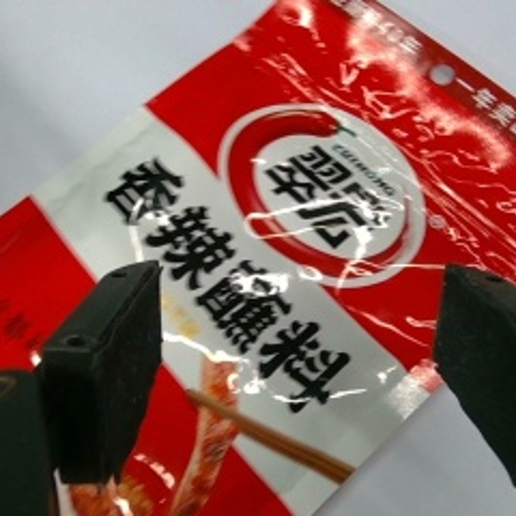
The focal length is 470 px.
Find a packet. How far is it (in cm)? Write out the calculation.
Position in the image: (334, 164)
Endpoints: (129, 121), (415, 407)
Size in the image = √((415 - 129)² + (407 - 121)²) = 404 px
Real size ≈ 15.4 cm
Depth = focal length × real size / size in the image = 470 × 15.4 / 404 = 17.9 cm
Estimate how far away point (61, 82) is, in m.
0.206
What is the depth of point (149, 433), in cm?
14.7
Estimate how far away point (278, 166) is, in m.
0.182
